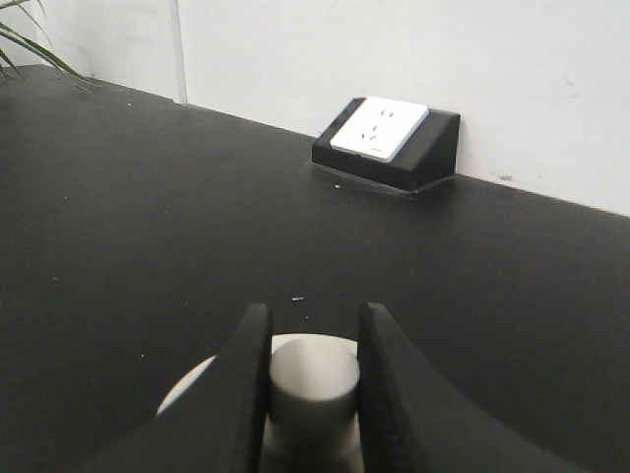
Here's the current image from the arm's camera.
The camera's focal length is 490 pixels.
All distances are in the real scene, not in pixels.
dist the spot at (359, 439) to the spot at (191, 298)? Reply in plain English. Straight-line distance, the spot at (359, 439) to the spot at (191, 298): 23.2 centimetres.
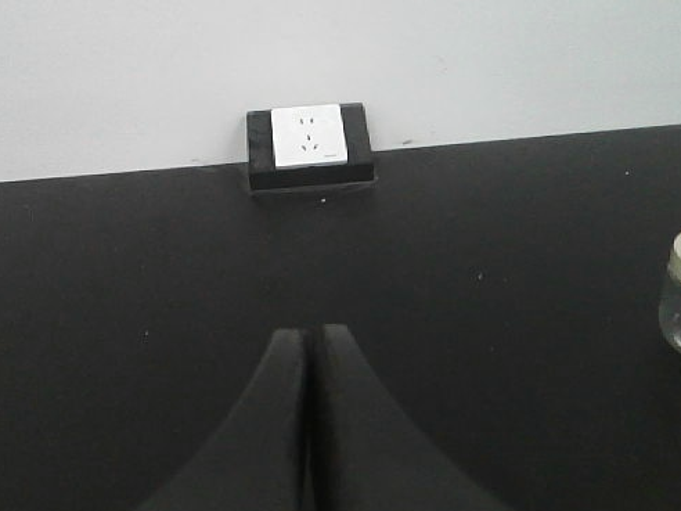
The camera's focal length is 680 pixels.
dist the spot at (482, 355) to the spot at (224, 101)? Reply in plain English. Straight-line distance, the spot at (482, 355) to the spot at (224, 101): 46.7 centimetres.
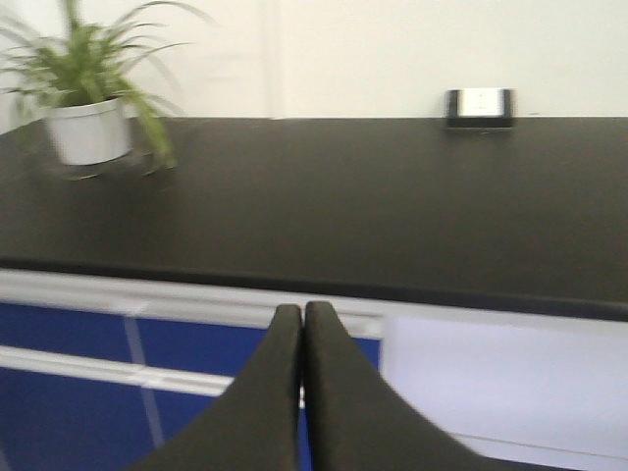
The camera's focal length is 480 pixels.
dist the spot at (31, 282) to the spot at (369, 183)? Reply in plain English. Straight-line distance, the spot at (31, 282) to the spot at (369, 183): 54.9 centimetres.
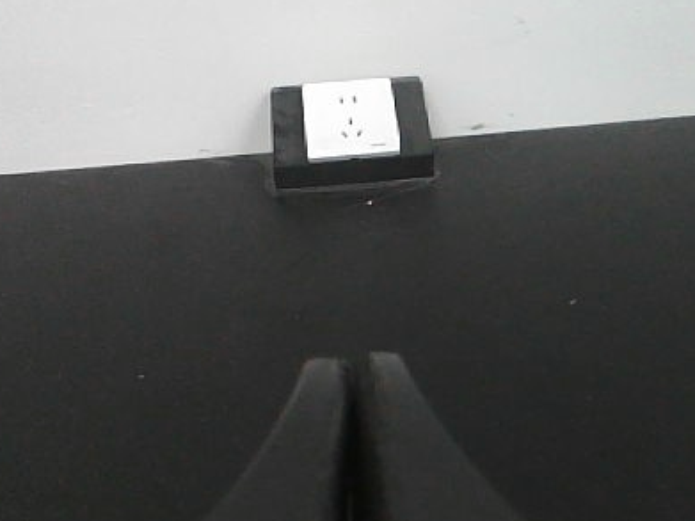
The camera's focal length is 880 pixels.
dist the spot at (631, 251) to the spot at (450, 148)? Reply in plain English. Straight-line distance, the spot at (631, 251) to the spot at (450, 148): 24.0 centimetres.
